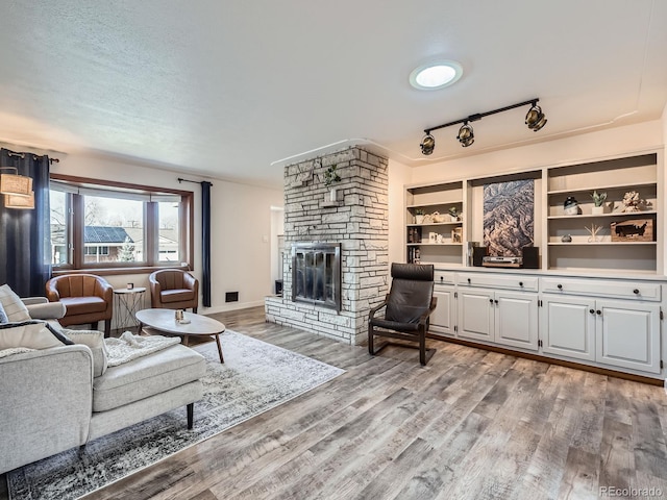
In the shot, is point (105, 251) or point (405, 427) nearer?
point (405, 427)

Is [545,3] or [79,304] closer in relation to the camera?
[545,3]

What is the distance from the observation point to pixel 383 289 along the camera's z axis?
436 centimetres

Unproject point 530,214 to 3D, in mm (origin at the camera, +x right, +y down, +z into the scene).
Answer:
(2380, -433, 3779)

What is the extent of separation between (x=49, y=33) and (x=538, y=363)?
4.82 m

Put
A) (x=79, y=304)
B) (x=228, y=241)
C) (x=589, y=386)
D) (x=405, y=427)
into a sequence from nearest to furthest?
1. (x=405, y=427)
2. (x=589, y=386)
3. (x=79, y=304)
4. (x=228, y=241)

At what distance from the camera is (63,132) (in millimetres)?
3504

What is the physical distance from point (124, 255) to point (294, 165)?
10.0 feet

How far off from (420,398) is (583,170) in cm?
313

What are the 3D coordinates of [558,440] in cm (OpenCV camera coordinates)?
(141, 119, 197)

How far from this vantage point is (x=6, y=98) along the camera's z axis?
2.72m

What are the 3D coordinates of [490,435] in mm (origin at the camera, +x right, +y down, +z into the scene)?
(1006, 1193, 2012)

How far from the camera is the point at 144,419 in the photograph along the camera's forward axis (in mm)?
1839

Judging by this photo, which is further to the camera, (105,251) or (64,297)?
(105,251)

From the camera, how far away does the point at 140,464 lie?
5.65ft

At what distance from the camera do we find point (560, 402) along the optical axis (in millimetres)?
2451

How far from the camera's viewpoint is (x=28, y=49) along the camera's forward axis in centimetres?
203

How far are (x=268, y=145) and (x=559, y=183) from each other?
349 cm

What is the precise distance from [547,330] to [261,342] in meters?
3.23

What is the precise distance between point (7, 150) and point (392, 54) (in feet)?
15.0

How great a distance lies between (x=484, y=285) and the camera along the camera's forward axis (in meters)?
3.71

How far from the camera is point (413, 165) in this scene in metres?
4.83

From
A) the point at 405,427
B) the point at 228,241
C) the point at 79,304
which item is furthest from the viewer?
the point at 228,241
